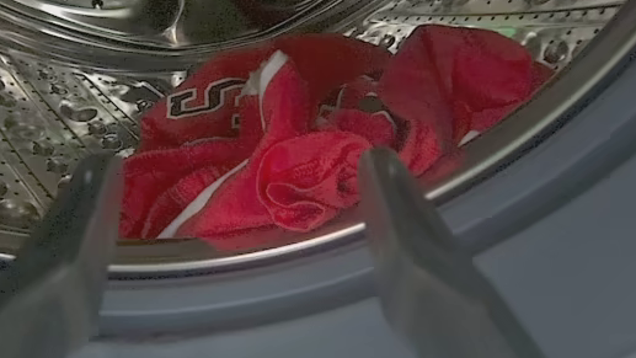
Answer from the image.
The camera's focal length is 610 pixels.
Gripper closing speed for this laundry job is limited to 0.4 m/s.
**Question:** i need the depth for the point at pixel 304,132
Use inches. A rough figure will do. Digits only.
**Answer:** 11

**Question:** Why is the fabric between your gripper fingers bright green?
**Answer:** It isn't green; the fabric there is red.

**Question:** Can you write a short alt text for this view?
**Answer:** Two gripper fingers reach toward a pile of red fabric inside a shiny metal drum.

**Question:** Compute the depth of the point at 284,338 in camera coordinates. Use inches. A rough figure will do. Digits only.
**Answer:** 9

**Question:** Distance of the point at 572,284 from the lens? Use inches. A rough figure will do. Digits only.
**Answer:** 7

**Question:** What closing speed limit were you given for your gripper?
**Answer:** My gripper's closing speed is limited to 0.4 m/s.

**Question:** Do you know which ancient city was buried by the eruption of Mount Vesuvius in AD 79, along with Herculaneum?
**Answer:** Pompeii

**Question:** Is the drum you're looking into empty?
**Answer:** No, it isn't.

